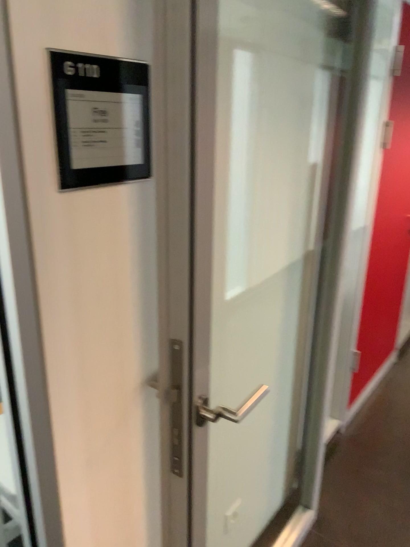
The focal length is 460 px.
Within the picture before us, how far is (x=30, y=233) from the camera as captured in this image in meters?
0.73

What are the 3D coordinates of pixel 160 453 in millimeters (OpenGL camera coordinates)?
(-109, -460, -1131)

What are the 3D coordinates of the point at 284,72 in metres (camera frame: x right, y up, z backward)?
(0.21, 0.52, -1.22)

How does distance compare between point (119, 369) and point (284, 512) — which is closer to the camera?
point (119, 369)

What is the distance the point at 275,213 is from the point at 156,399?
625mm

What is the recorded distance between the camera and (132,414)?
991 mm

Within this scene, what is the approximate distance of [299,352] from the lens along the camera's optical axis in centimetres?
170

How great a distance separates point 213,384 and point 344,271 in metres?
0.97

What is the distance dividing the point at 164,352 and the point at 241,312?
0.40 m

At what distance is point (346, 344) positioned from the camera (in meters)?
2.25

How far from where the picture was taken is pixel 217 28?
3.08 feet

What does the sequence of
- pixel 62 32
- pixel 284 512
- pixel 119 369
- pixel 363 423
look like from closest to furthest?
pixel 62 32
pixel 119 369
pixel 284 512
pixel 363 423

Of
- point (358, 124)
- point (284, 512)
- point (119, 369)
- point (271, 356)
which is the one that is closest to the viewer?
point (119, 369)

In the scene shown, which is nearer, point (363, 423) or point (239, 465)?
point (239, 465)

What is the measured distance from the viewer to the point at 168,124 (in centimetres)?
78

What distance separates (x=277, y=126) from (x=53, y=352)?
84 cm

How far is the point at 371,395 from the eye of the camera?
2660 millimetres

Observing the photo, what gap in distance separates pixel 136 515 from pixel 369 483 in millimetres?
1468

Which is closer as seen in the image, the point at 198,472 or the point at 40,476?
the point at 40,476

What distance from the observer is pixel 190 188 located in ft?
2.54

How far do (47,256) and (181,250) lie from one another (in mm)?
229

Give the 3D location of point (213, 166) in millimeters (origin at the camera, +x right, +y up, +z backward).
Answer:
(17, 185, -838)

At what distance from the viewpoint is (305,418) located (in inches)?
71.5
